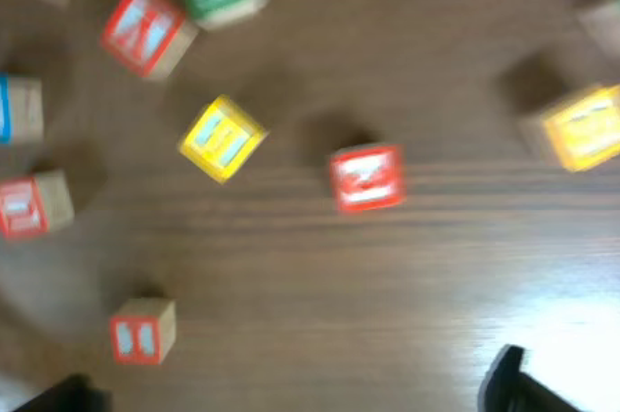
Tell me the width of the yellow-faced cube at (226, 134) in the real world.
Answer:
3.1 centimeters
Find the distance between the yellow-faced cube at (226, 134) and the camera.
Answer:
23.1 centimeters
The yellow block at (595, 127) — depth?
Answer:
21.2 centimeters
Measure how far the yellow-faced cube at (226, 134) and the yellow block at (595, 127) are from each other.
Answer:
17.9 centimeters
